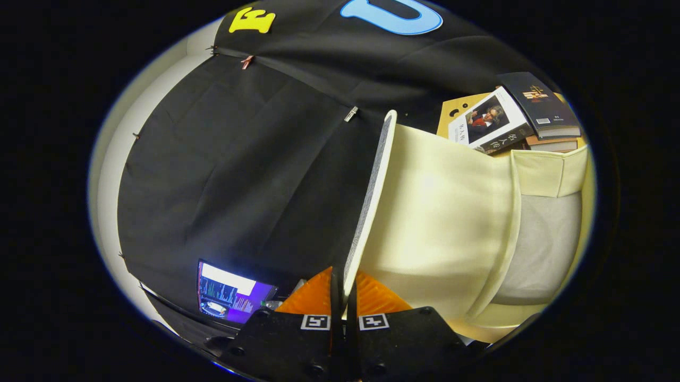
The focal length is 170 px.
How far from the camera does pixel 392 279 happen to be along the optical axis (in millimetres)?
154

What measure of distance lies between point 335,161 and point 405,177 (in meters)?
0.669

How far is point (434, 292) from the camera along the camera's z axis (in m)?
0.156

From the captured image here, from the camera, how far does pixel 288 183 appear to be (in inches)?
28.72

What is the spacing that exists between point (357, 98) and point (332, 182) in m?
0.525

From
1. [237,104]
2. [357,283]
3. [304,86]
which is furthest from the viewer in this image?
[304,86]

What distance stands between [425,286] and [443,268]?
0.032 meters

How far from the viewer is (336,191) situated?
81.5cm

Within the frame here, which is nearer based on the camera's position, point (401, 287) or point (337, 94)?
point (401, 287)

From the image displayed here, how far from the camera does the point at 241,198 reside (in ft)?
2.153

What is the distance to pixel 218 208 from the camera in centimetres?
61.7

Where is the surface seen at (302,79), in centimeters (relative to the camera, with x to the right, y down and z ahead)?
(-22.1, -70.5, 68.0)

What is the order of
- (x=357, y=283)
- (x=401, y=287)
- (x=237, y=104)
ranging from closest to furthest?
1. (x=357, y=283)
2. (x=401, y=287)
3. (x=237, y=104)

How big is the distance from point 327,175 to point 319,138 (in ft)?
0.670

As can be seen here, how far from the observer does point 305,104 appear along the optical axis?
0.723 metres

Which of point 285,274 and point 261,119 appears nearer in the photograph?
point 261,119

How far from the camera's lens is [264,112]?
2.146 feet

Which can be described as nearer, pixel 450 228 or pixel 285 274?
pixel 450 228

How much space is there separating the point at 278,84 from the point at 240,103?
0.221 metres

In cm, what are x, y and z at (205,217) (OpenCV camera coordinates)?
(-62.5, 9.9, 59.5)

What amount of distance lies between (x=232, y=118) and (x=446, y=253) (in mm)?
915

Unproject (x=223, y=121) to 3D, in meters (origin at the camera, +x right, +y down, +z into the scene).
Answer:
(-0.562, -0.404, 0.584)

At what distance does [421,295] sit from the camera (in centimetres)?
15.4
